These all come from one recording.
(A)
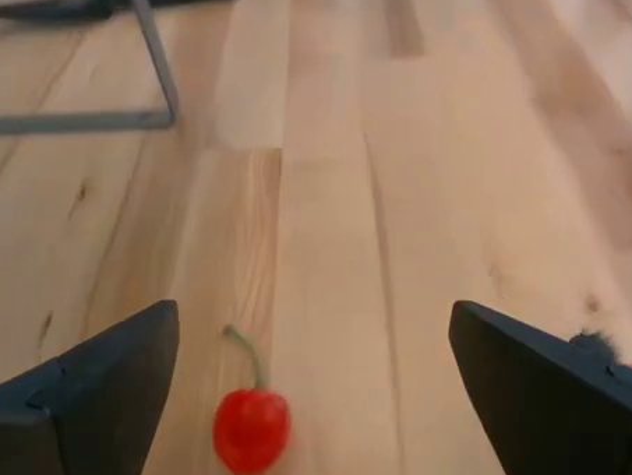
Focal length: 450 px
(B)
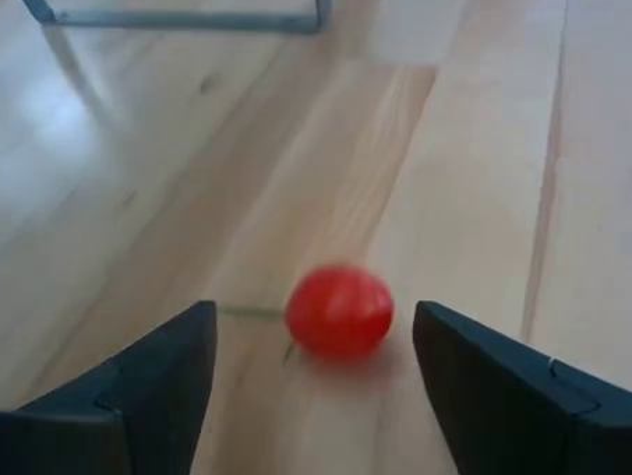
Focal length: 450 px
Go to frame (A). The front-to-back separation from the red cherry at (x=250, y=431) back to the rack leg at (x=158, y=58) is 119 millimetres.
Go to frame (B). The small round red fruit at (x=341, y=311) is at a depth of 106 millimetres.
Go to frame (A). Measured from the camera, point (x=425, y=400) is 157 millimetres away.
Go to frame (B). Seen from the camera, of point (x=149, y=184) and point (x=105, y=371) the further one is point (x=149, y=184).
